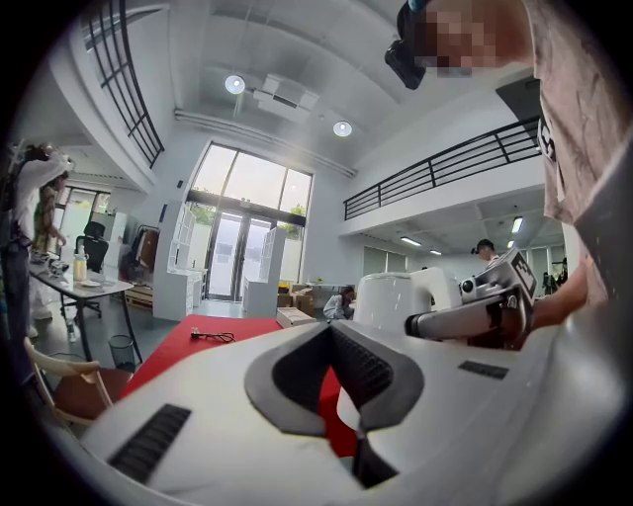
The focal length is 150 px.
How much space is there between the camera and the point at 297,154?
3.941 m

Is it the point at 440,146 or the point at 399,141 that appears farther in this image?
the point at 399,141

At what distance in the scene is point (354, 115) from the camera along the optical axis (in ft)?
10.270

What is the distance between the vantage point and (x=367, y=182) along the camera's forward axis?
4021mm

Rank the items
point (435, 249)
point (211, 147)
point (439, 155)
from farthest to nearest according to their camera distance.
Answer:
point (435, 249), point (211, 147), point (439, 155)

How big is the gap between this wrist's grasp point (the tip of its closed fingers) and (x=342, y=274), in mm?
4487

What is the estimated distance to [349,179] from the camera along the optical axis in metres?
4.822

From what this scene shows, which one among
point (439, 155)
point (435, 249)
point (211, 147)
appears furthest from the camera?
point (435, 249)

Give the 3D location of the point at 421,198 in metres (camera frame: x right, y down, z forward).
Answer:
(1.866, -0.982, 2.424)

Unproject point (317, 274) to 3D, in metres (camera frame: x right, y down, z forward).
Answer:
(-0.129, 0.667, 4.065)

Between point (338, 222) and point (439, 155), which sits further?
point (338, 222)

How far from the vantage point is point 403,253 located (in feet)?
19.697

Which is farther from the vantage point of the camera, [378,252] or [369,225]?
[378,252]

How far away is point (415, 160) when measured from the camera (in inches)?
106.43

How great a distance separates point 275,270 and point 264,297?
1.809 ft

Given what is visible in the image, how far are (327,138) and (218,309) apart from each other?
5.372 metres

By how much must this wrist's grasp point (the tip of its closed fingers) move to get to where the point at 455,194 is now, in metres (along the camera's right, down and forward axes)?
(2.156, -0.969, 1.757)

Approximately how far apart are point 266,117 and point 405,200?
4.253 metres

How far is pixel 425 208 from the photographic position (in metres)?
2.339

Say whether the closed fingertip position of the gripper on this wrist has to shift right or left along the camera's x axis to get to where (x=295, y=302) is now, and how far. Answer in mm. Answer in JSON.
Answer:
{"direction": "left", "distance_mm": 591}

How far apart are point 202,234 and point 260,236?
1.444 m

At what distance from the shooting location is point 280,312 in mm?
725

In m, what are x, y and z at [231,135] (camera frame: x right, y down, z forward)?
(-2.413, -3.048, 3.018)

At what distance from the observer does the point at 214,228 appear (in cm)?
311.4

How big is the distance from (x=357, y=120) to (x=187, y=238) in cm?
498.5

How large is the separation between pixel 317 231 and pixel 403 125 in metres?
3.804

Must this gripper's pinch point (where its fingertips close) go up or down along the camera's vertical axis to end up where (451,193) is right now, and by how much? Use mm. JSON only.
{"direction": "up", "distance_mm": 1001}
